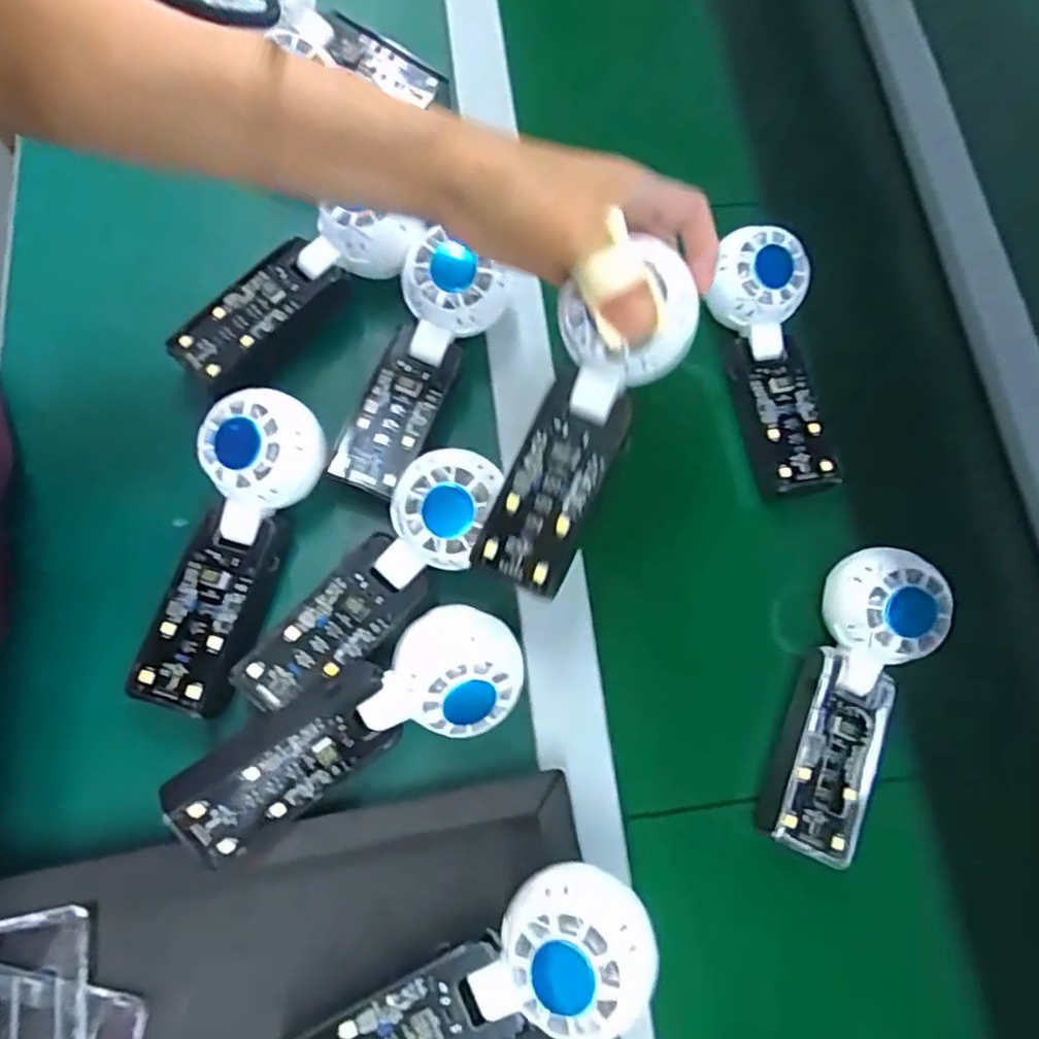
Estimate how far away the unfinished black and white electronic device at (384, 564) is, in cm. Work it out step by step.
Opposite edges: (483, 459), (265, 713)
Physical span ≈ 17.0 cm
Span in pixels = sqrt((483 - 265)^2 + (713 - 459)^2) = 335 px
Focal length ≈ 680 px
Distance from the camera = focal length * physical span / span in pixels = 680 * 17.0 / 335 = 34.5 cm
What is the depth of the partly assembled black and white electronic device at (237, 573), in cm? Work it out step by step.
Opposite edges: (280, 390), (183, 710)
Physical span ≈ 17.1 cm
Span in pixels = sqrt((280 - 183)^2 + (710 - 390)^2) = 334 px
Distance from the camera = focal length * physical span / span in pixels = 680 * 17.1 / 334 = 34.8 cm
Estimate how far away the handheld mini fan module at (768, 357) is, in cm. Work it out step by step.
Opposite edges: (750, 226), (787, 495)
Physical span ≈ 16.9 cm
Span in pixels = sqrt((787 - 750)^2 + (495 - 226)^2) = 272 px
Distance from the camera = focal length * physical span / span in pixels = 680 * 16.9 / 272 = 42.2 cm
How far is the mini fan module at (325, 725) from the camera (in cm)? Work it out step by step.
Opposite edges: (179, 839), (513, 633)
Physical span ≈ 18.6 cm
Span in pixels = sqrt((513 - 179)^2 + (839 - 633)^2) = 392 px
Distance from the camera = focal length * physical span / span in pixels = 680 * 18.6 / 392 = 32.3 cm
